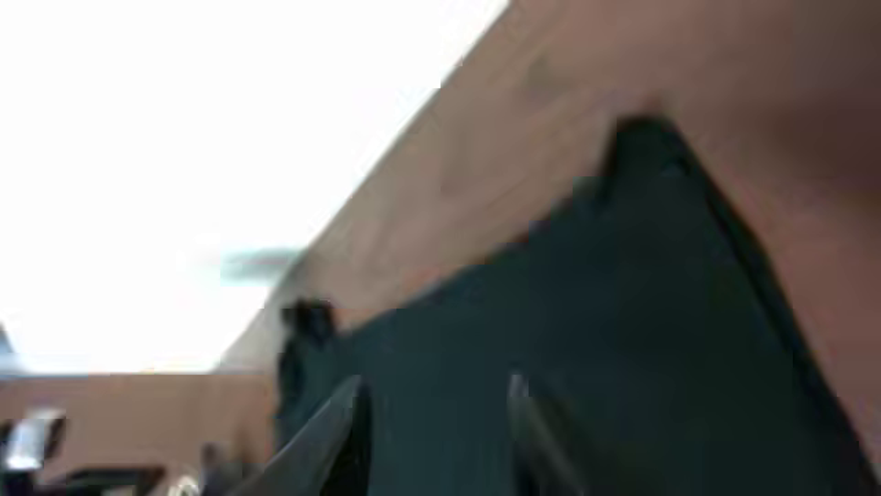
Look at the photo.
(1) how far ahead of the gripper tips is the shirt at [621, 303] along its axis
Solution: approximately 0.105 metres
(2) need to line the fingers up with the shirt at [621, 303], which way, left or right?
Solution: right
